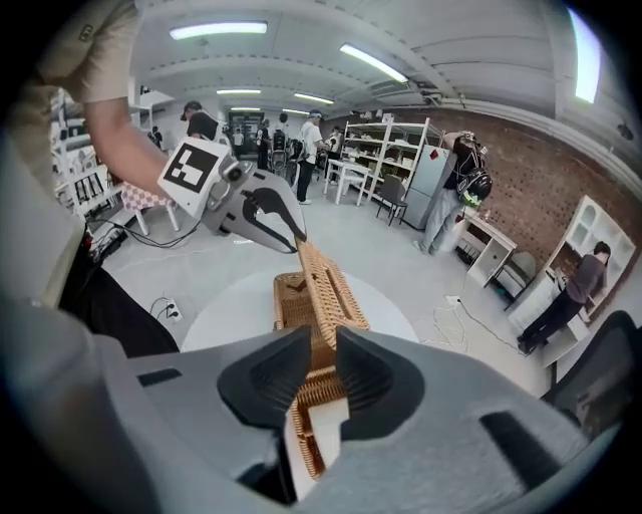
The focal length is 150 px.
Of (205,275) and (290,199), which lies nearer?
(290,199)

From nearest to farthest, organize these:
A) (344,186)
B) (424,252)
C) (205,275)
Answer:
(205,275) < (424,252) < (344,186)

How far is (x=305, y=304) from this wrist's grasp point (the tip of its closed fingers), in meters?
0.217

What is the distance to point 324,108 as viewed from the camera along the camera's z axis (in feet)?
15.583

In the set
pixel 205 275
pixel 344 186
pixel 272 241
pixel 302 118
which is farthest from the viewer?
pixel 302 118

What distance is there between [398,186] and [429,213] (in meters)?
1.023

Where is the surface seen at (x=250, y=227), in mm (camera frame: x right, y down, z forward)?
(-91, -28, 177)

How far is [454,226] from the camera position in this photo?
1908mm

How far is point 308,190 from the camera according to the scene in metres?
3.492

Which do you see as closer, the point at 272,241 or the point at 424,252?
the point at 272,241

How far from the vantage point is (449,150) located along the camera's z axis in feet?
6.934

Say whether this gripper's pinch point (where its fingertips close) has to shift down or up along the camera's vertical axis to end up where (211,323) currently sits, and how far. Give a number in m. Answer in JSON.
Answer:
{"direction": "down", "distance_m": 0.096}

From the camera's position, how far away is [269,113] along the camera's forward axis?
492.4 cm

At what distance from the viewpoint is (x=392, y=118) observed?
258.1 cm

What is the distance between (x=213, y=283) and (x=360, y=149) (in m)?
4.995

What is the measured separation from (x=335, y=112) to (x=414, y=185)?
197.62 inches

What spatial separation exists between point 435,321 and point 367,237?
1352 millimetres

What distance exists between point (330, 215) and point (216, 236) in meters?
1.729

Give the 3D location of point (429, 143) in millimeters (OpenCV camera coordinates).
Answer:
(2304, -2300, 2442)

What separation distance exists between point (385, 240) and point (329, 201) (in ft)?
4.966

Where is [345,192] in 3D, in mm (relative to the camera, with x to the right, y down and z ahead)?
(589, -1492, 3756)

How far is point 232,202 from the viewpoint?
173mm

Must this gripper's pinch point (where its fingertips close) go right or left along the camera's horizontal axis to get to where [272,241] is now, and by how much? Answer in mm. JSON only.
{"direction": "left", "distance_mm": 55}

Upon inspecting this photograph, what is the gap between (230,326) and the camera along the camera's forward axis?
0.252m

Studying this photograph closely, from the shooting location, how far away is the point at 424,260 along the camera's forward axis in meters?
1.881

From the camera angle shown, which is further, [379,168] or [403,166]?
[379,168]

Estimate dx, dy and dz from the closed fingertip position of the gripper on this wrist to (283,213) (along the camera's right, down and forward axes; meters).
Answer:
(-0.047, -0.103, 0.093)
